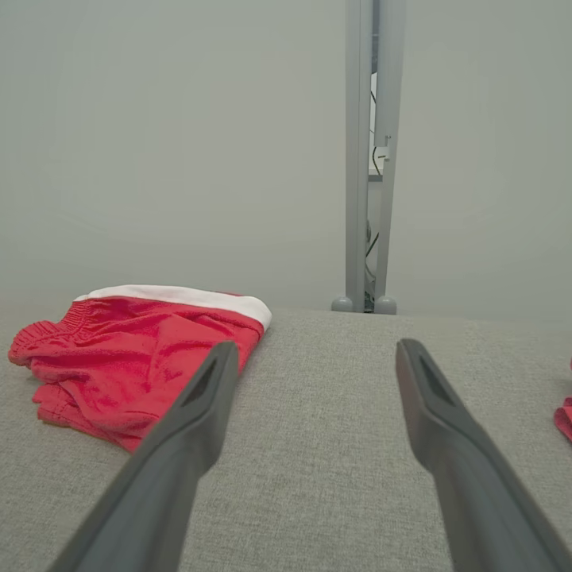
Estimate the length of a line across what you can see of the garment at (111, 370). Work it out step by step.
Physical span ≈ 17.3 cm
Edge pixels: (38, 411), (244, 296)
Apparent span = √((244 − 38)² + (411 − 296)²) = 236 px
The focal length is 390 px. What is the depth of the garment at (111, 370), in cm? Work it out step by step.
Distance from the camera = focal length × physical span / apparent span = 390 × 17.3 / 236 = 28.6 cm
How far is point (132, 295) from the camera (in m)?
0.337
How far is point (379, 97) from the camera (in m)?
0.551
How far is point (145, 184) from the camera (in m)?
0.645
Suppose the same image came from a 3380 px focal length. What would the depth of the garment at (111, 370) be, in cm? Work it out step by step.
Distance from the camera = focal length × physical span / apparent span = 3380 × 17.3 / 236 = 247.8 cm
